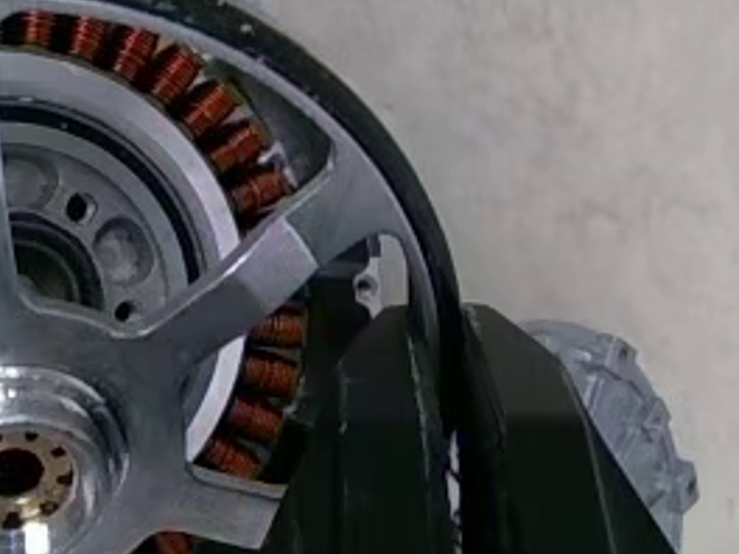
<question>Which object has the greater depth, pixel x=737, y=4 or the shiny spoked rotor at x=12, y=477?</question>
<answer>pixel x=737, y=4</answer>
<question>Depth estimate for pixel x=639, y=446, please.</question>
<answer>0.117 m</answer>
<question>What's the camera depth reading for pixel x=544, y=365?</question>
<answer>0.085 m</answer>
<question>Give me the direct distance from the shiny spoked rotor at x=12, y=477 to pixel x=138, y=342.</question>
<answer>0.016 m</answer>
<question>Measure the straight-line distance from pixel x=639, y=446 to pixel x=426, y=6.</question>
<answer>0.082 m</answer>
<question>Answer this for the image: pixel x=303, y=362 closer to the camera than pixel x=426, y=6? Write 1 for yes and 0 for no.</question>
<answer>1</answer>
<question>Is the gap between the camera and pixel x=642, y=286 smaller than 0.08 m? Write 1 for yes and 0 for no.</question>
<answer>0</answer>
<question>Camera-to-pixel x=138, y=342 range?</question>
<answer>0.086 m</answer>
